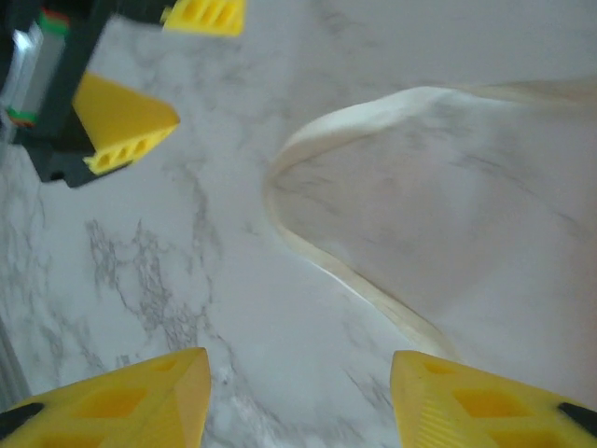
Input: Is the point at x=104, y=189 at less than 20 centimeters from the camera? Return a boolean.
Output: False
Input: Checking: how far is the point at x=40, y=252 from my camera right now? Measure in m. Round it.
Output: 0.32 meters.
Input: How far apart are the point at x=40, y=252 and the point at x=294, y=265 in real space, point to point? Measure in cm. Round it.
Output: 23 centimeters.
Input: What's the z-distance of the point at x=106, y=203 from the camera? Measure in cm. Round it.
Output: 31 centimeters.
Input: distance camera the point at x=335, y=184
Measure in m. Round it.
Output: 0.25 meters.
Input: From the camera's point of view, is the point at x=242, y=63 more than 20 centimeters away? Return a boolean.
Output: True
